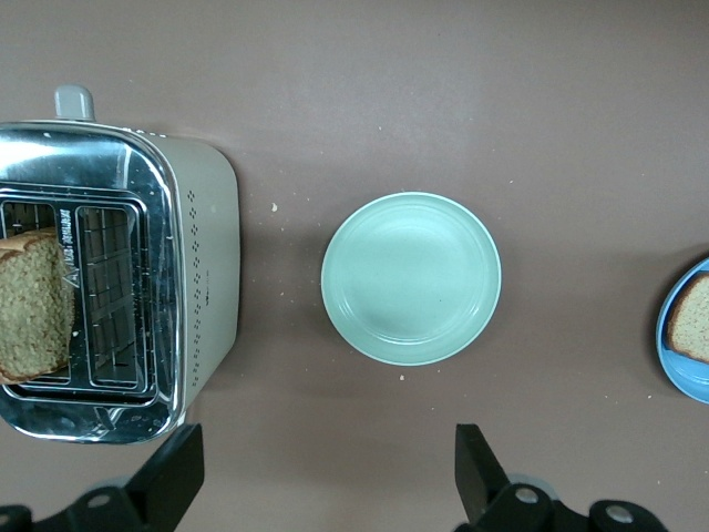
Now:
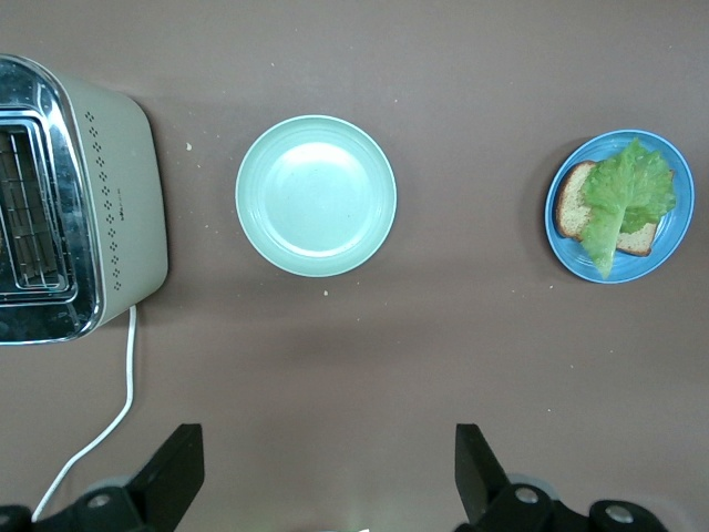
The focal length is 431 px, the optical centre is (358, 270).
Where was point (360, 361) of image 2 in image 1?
[427, 452]
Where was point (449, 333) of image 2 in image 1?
[528, 432]
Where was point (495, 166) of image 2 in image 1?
[609, 263]
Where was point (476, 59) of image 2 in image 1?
[608, 145]
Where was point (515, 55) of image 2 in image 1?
[652, 146]
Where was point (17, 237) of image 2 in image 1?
[95, 325]
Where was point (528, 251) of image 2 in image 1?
[630, 356]
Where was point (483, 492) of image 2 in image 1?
on the gripper
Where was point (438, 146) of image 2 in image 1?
[549, 235]
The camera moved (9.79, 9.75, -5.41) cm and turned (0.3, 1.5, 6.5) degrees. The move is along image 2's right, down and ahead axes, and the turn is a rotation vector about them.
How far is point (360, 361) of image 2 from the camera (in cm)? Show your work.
Same point in image 1: (427, 452)
Lens distortion: small
With the camera's turn undone = (427, 452) rotated by (-0.3, -1.5, -6.5) degrees = (436, 446)
Shift in y = 446 - 361 = 85 px
Pixels from centre = 446 - 270 = 176 px
Depth = (focal length * move down - pixels from centre * move ahead) / shift = (431 * 9.75 - 176 * (-5.41)) / 85 = (4202.25 - (-952.16)) / 85 = 5154.41 / 85 = 60.6 cm
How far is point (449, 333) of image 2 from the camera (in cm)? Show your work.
Same point in image 1: (528, 432)
Lens distortion: small
With the camera's turn undone = (528, 432) rotated by (-0.3, -1.5, -6.5) degrees = (533, 413)
Shift in x = 533 - 449 = 84 px
Pixels from centre = 533 - 358 = 175 px
Depth = (focal length * move right - pixels from centre * move ahead) / shift = (431 * 9.79 - 175 * (-5.41)) / 84 = (4219.49 - (-946.75)) / 84 = 5166.24 / 84 = 61.5 cm
